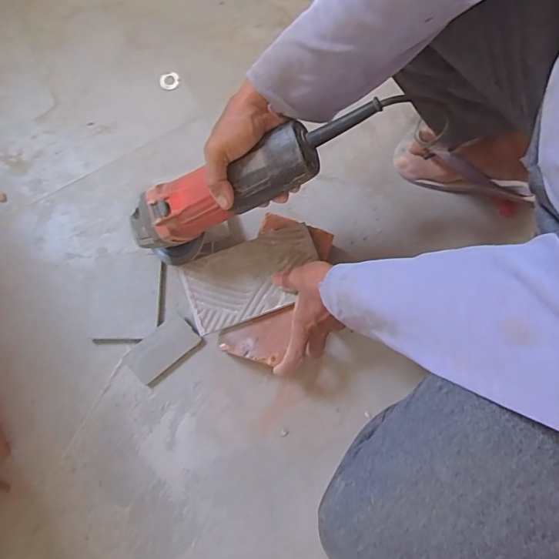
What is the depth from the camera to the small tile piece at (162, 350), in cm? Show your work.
Edge pixels: (133, 373), (191, 325)
Physical size across the line of sight ≈ 9.9 cm
Apparent size = sqrt((191 - 133)^2 + (373 - 325)^2) = 75 px
Focal length ≈ 430 px
Depth = focal length * physical size / apparent size = 430 * 9.9 / 75 = 56.8 cm
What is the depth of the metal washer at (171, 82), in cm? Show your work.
Edge pixels: (158, 81), (180, 81)
Physical size across the line of sight ≈ 3.3 cm
Apparent size = 180 - 158 = 22 px
Depth = focal length * physical size / apparent size = 430 * 3.3 / 22 = 64.5 cm
